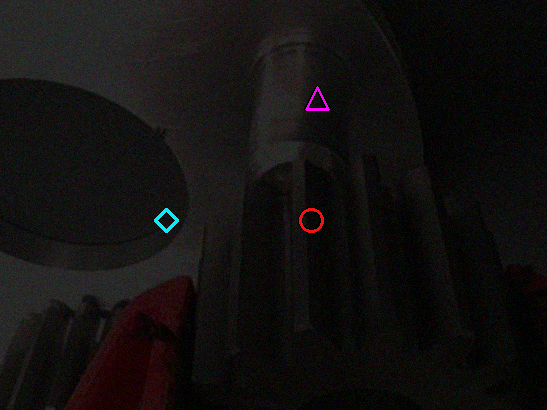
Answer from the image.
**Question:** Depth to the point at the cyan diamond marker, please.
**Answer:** 145 millimeters

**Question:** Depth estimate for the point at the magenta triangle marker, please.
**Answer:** 99 millimeters

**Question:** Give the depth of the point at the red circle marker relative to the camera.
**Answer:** 82 millimeters

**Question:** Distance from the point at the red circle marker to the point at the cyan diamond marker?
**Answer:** 68 millimeters

